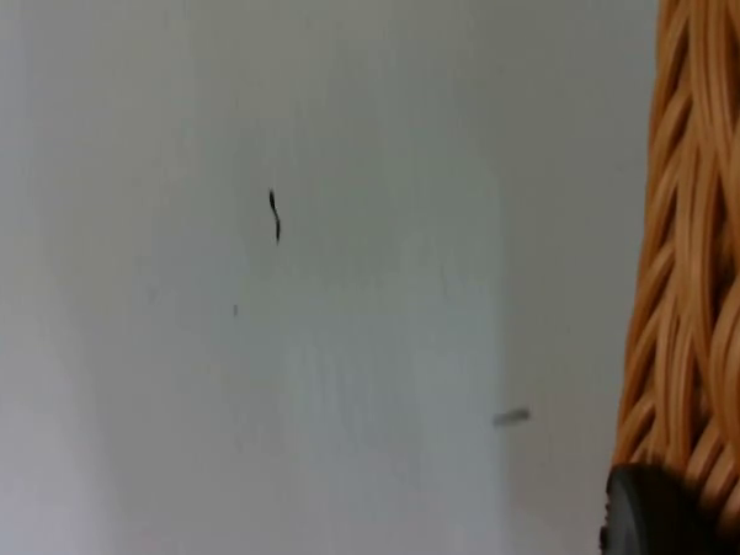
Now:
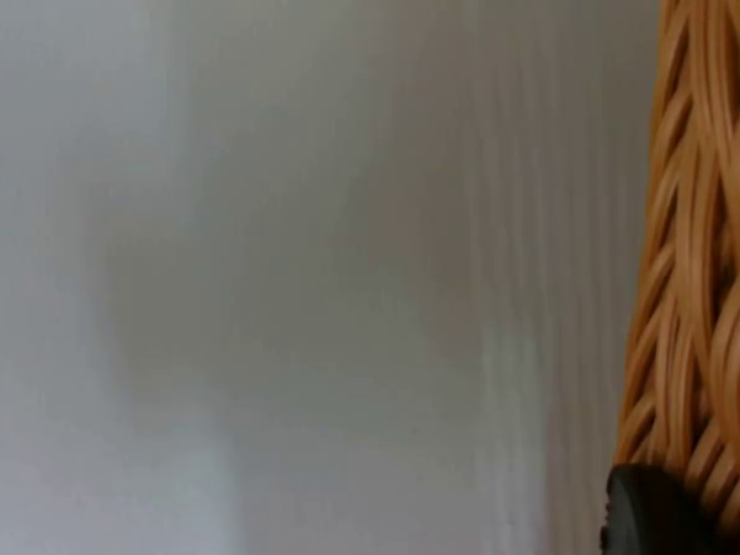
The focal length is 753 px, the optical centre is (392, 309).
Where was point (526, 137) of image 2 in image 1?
out of view
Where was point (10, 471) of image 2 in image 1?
out of view
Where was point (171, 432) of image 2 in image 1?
out of view
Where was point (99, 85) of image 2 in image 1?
out of view
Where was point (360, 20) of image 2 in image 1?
out of view
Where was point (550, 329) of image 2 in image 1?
out of view
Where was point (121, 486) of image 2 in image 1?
out of view
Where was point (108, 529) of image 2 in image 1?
out of view
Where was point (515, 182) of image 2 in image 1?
out of view
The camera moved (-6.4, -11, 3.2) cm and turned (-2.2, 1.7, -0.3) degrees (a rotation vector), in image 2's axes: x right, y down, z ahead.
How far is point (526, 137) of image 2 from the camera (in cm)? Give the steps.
Match in image 1: out of view, so can't triangulate
Estimated depth ≈ 14.8 cm
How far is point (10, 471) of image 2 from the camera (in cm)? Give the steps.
Match in image 1: out of view, so can't triangulate
Estimated depth ≈ 12.4 cm
